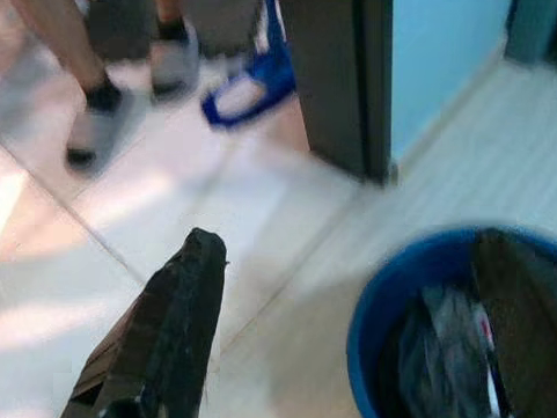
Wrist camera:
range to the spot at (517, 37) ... 38.7 inches
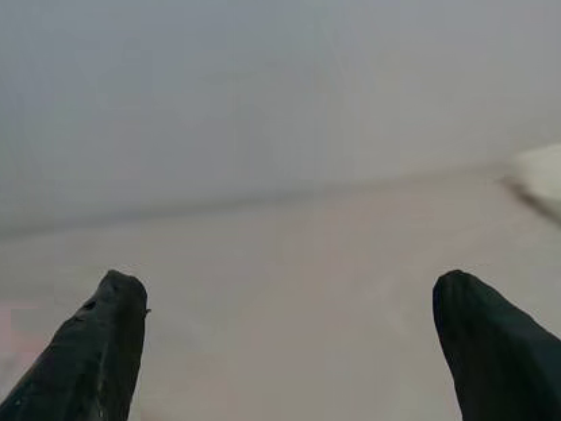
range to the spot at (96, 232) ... 36.1 inches
